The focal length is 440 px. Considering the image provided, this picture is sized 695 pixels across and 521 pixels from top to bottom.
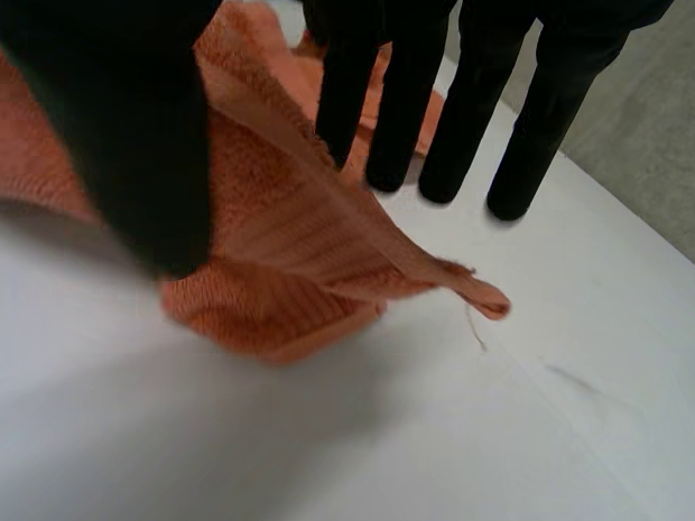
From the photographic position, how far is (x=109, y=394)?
0.512ft

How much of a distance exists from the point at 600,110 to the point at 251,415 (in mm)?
733

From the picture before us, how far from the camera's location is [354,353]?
214 millimetres

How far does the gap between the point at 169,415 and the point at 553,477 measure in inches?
7.20

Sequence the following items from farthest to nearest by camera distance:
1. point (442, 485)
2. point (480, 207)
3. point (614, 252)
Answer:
point (614, 252)
point (480, 207)
point (442, 485)

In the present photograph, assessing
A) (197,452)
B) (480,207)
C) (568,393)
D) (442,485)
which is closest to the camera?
(197,452)

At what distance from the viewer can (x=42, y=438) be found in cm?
14.2

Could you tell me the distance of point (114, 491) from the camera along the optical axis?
14.1 cm

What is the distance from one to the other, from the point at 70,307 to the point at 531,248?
1.150ft

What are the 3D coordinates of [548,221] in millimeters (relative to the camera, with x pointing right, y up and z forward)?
(209, 41, 457)

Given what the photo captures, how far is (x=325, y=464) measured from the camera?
172mm

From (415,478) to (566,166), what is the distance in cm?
62.6

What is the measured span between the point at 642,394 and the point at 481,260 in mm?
145

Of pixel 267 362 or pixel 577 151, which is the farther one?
pixel 577 151

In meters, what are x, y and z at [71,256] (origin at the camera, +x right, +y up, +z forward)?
(-0.116, 0.002, 0.183)

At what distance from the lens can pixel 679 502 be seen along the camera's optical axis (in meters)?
0.247

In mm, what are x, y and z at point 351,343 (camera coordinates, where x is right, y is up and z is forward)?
(2, -41, 217)

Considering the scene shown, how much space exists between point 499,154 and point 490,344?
34.7cm

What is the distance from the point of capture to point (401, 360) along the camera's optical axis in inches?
8.81

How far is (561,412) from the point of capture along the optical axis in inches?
9.96

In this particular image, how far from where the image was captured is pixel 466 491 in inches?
7.48

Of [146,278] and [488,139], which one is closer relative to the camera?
[146,278]

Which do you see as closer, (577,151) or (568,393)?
(568,393)
